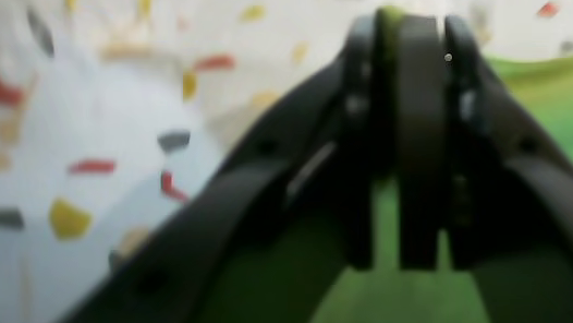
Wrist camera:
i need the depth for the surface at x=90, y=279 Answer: The depth is 21.1cm.
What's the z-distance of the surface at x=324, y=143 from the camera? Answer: I'd estimate 9.0cm.
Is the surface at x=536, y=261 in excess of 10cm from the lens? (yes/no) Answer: no
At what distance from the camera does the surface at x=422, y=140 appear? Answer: Approximately 9.2cm.
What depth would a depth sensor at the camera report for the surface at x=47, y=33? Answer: Roughly 20.1cm from the viewpoint.
